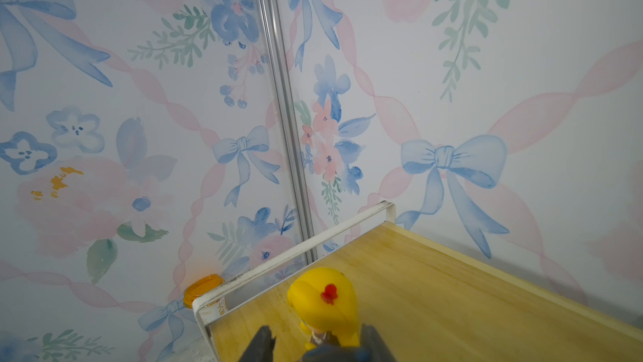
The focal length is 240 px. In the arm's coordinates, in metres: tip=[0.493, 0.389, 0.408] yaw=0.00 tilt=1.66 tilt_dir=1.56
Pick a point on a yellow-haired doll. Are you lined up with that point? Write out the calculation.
Yellow-haired doll: pixel (321, 296)
Spot straight below the gripper: below the picture
Offset right in the picture ~ 0.000 m
Offset up in the picture ~ 0.022 m
Picture right, in the arm's axes = (cos(yaw), sin(yaw)) = (cos(0.00), sin(0.00)) = (1.000, 0.000)
Picture up, in the arm's axes = (-sin(yaw), cos(yaw)) = (0.000, 1.000)
Move = offset right * picture right + offset up * picture up = 0.000 * (1.000, 0.000) + 0.022 * (0.000, 1.000) = (0.000, 0.022) m
New position = tip + move = (0.493, 0.389) + (0.000, 0.022) = (0.493, 0.411) m
Length of the move = sqrt(0.000**2 + 0.022**2) = 0.022 m
Lined up (within 0.02 m)? 0.022 >= 0.02, so no
